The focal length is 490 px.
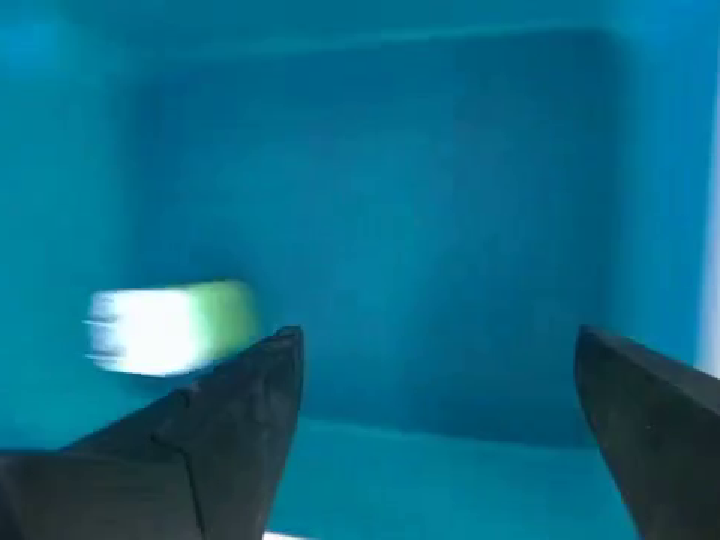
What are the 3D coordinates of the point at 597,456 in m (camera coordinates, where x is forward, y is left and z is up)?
(0.189, -0.097, -0.076)

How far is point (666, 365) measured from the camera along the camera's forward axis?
0.260ft

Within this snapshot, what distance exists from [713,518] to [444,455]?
0.146 meters

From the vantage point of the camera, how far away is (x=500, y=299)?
202 mm

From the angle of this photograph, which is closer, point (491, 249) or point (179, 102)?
point (491, 249)

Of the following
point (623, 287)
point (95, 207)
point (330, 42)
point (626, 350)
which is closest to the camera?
point (626, 350)

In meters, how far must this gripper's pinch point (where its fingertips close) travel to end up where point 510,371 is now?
0.107

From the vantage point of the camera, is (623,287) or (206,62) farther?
(206,62)

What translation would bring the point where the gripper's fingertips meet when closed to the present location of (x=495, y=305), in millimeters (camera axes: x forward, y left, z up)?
(95, -37, 4)

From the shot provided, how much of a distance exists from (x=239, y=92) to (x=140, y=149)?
0.059 m

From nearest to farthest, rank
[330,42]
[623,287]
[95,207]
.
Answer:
[623,287] → [330,42] → [95,207]

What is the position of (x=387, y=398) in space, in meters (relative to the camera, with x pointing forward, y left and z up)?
(0.219, -0.013, -0.058)

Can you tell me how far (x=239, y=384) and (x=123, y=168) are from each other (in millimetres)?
211

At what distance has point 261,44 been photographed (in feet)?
0.738

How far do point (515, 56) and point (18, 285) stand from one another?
0.236m

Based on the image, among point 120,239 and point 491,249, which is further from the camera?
point 120,239

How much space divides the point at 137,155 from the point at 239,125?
5.7 centimetres

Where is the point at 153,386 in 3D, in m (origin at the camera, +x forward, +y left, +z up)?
(0.254, 0.103, -0.058)

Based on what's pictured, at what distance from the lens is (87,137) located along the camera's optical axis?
251 millimetres

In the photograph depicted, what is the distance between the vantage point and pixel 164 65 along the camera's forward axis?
0.242 metres

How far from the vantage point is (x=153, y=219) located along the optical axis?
9.77 inches

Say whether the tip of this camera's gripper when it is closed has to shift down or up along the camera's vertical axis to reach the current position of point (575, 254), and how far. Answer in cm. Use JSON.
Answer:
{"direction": "up", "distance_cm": 2.5}

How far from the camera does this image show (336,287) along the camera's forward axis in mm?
223

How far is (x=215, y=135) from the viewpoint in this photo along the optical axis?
0.237 m

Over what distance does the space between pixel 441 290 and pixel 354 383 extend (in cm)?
5.9

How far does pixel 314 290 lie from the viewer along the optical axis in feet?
0.742

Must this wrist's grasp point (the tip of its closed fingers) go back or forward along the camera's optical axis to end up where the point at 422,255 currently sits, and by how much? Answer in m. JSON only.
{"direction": "forward", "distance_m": 0.103}
